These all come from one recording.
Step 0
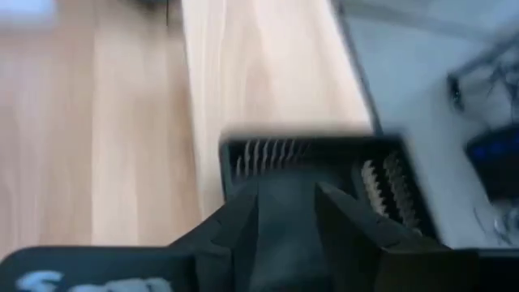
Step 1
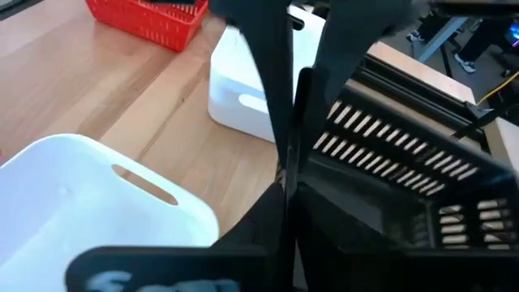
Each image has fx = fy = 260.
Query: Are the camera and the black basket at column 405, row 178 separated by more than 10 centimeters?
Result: yes
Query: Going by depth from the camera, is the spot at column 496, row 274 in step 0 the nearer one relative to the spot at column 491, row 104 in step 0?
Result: yes
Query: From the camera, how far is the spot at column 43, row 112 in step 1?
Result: Estimated at 23.7 centimeters.
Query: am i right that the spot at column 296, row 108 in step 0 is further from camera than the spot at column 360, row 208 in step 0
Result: yes
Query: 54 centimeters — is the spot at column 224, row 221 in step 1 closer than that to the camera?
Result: yes
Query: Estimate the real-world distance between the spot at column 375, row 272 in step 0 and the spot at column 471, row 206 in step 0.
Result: Approximately 236.3 centimeters.
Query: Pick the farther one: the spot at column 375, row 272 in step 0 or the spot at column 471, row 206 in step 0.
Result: The spot at column 471, row 206 in step 0 is further.
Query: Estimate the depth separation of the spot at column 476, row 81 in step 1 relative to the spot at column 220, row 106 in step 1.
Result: 199.8 centimeters more distance.
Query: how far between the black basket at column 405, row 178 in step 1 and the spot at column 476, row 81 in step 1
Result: 274.4 centimeters or so.
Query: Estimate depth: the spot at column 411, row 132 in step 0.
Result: Depth: 193.3 centimeters.
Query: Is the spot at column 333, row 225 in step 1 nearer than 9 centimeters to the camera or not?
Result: yes
